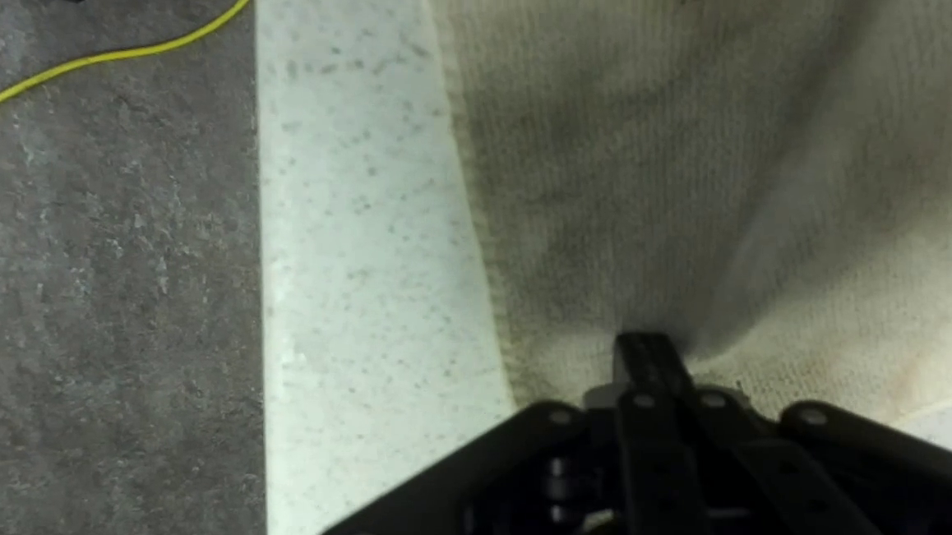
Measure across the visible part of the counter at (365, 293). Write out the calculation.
Actual span ≈ 5.1 cm
Edges: (264, 296), (485, 291)
Apparent span = √((485 − 264)² + (296 − 291)²) = 221 px
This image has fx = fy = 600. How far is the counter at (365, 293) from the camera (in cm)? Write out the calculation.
Distance = focal length × actual span ÷ apparent span = 600 × 5.1 ÷ 221 = 13.8 cm
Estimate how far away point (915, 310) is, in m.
0.170
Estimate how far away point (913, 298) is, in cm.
16.8
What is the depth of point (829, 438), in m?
0.114
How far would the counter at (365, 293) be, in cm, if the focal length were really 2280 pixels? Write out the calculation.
Distance = focal length × actual span ÷ apparent span = 2280 × 5.1 ÷ 221 = 52.6 cm
